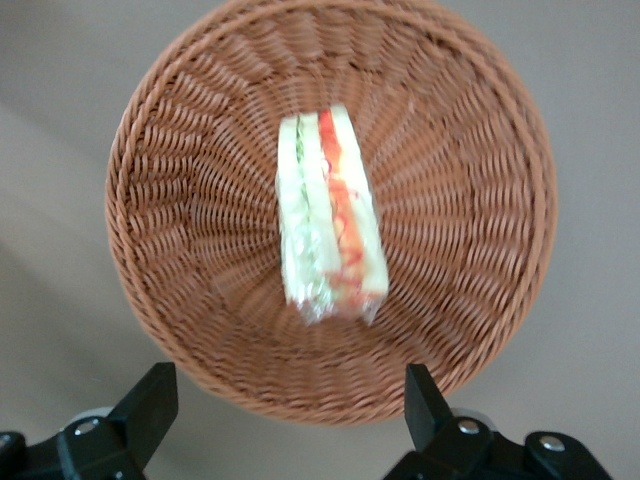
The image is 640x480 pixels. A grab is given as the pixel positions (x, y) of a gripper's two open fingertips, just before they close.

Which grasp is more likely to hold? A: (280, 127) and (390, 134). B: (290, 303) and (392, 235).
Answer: B

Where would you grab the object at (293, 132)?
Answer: [[264, 213], [390, 201]]

